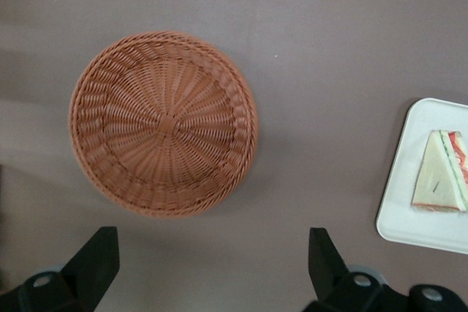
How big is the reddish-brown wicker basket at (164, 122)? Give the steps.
Actual size ≈ 29.1 cm
Edge pixels: (70, 124), (257, 124)
Size in the image = 257 − 70 = 187 px
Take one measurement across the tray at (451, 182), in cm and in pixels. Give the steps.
Actual size ≈ 26.7 cm
Edge pixels: (440, 248), (465, 105)
Size in the image = √((465 − 440)² + (248 − 105)²) = 145 px
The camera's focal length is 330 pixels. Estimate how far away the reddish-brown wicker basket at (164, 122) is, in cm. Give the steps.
Depth = focal length × actual size ÷ size in the image = 330 × 29.1 ÷ 187 = 51.4 cm
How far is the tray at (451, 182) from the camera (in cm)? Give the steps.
Depth = focal length × actual size ÷ size in the image = 330 × 26.7 ÷ 145 = 60.8 cm
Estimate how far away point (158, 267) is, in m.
0.61
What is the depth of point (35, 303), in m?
0.09
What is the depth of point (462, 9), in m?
0.53
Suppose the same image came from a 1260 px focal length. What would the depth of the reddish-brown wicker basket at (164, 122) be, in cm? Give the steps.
Depth = focal length × actual size ÷ size in the image = 1260 × 29.1 ÷ 187 = 196.1 cm
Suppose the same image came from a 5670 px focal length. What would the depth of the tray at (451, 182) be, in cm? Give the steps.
Depth = focal length × actual size ÷ size in the image = 5670 × 26.7 ÷ 145 = 1044.1 cm
